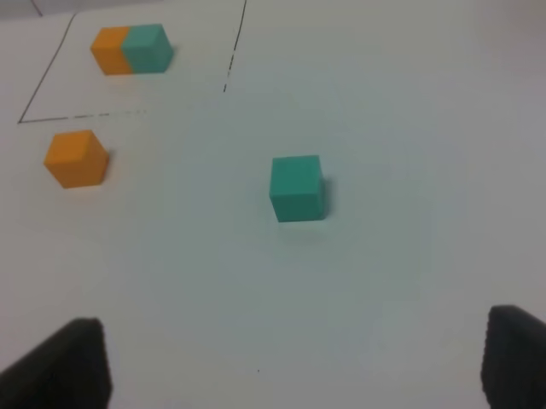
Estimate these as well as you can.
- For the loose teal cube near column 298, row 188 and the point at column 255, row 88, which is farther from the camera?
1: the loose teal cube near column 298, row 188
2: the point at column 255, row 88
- 2
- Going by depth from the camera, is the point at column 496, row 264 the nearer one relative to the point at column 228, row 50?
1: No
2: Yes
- 2
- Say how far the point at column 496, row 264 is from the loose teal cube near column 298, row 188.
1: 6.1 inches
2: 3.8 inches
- 1
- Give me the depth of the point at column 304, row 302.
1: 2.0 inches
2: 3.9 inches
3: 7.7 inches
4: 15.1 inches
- 4
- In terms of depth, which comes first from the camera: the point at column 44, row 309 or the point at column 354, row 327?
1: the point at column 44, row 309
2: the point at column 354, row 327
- 2
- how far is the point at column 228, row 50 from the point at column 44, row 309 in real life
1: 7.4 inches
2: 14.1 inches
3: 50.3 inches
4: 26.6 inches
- 2
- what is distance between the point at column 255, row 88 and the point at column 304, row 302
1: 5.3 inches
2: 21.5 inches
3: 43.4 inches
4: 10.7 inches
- 4
